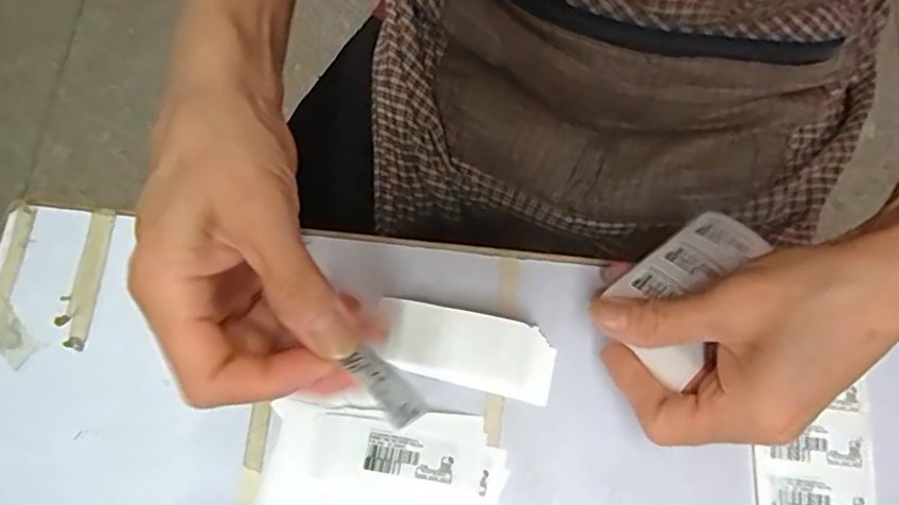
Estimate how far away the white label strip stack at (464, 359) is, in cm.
30.1
